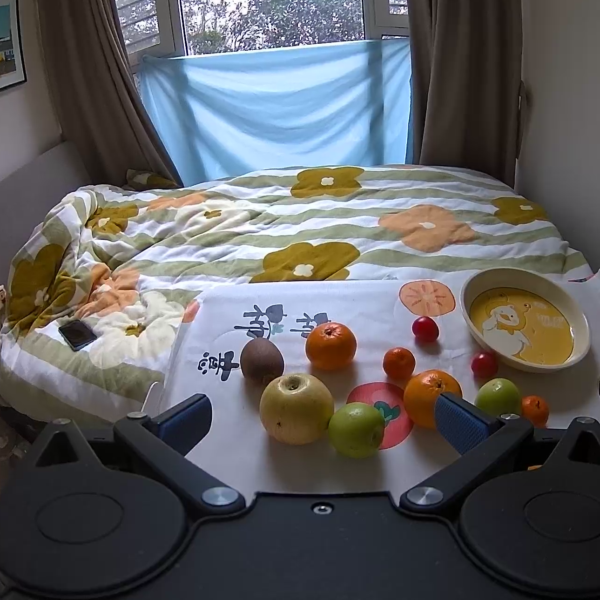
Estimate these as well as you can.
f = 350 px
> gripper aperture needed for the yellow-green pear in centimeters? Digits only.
6.8
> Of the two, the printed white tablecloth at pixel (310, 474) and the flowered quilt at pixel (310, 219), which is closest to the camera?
printed white tablecloth
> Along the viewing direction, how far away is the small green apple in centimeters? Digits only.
30.0
